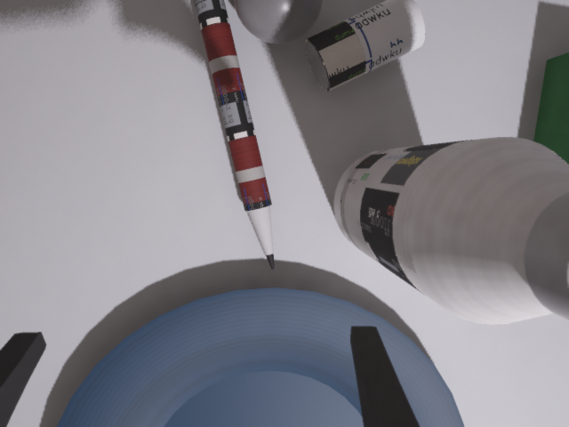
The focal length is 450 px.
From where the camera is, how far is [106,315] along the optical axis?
0.741 feet

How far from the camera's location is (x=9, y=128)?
212 mm

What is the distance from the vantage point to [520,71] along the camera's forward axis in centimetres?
23.5

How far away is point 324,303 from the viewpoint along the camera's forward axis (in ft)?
0.730

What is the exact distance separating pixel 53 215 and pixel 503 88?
0.779 ft

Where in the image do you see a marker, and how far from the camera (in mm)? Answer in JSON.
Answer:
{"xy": [236, 118], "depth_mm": 209}

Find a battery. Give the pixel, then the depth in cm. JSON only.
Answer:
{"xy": [364, 42], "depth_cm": 19.9}

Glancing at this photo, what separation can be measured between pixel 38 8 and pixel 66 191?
8.6cm

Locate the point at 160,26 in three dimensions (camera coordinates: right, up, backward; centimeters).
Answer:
(-5.9, 9.0, -21.4)

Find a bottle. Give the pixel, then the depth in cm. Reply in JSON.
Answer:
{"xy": [466, 224], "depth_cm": 11.3}

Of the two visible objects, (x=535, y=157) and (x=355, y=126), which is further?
(x=355, y=126)

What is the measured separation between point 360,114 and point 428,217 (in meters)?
0.117

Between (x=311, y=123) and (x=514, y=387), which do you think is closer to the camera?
(x=311, y=123)

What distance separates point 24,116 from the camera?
212 millimetres

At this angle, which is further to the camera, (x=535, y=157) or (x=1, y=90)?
(x=1, y=90)

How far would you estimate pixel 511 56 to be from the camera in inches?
9.18

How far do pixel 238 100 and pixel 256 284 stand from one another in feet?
0.303

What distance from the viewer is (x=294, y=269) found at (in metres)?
0.233

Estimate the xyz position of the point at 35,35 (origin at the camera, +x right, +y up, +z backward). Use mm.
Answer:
(-116, 83, -209)

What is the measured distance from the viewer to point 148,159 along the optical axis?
0.722 ft
